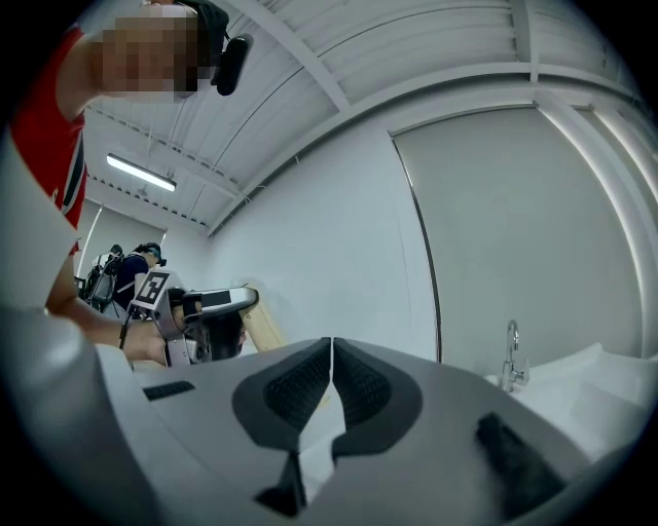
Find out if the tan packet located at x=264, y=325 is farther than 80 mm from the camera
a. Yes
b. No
a
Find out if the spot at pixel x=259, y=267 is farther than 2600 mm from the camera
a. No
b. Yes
a
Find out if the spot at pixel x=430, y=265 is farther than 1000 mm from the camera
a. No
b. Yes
a
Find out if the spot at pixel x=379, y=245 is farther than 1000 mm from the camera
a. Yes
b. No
b
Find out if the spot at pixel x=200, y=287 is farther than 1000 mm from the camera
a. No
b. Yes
b
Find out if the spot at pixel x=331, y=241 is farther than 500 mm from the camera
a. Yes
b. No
a
